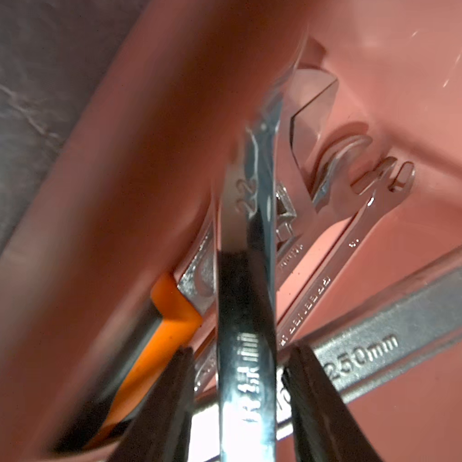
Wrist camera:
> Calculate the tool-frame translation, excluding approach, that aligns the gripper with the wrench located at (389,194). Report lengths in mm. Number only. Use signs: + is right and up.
(69, 21)
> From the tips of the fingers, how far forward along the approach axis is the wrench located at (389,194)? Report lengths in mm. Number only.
64
